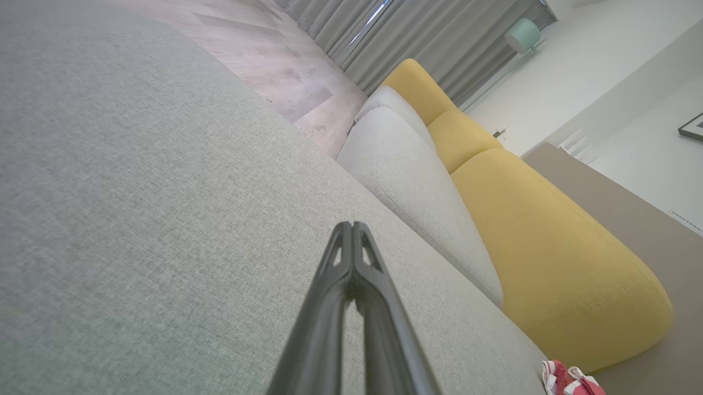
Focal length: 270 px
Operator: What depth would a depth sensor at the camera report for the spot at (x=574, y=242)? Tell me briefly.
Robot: The spot at (x=574, y=242) appears at a camera distance of 31.2 in.
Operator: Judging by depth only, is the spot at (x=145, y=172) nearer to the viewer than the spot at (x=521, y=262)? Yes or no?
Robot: Yes
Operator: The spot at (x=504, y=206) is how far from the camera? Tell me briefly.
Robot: From where the picture was taken, the spot at (x=504, y=206) is about 44.5 in away.
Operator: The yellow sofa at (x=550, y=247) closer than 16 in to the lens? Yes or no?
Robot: No
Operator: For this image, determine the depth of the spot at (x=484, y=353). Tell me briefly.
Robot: From where the picture was taken, the spot at (x=484, y=353) is about 12.8 in away.
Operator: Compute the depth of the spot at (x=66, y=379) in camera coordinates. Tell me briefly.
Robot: The estimated depth of the spot at (x=66, y=379) from the camera is 3.7 in.
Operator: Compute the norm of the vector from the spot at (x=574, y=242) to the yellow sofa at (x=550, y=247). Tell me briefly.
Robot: As the crow flies, the spot at (x=574, y=242) to the yellow sofa at (x=550, y=247) is 2.5 in.
